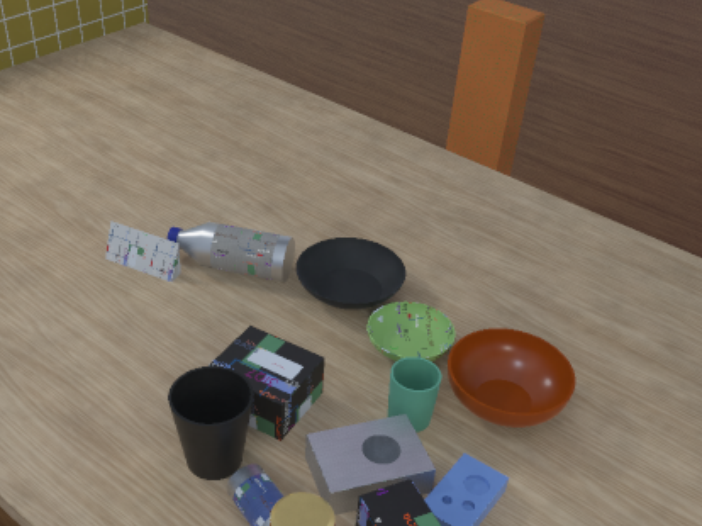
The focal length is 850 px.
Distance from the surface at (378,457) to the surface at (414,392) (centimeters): 8 cm
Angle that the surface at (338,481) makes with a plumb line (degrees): 89 degrees
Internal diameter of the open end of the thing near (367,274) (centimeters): 14 cm
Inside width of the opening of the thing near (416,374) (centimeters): 5 cm
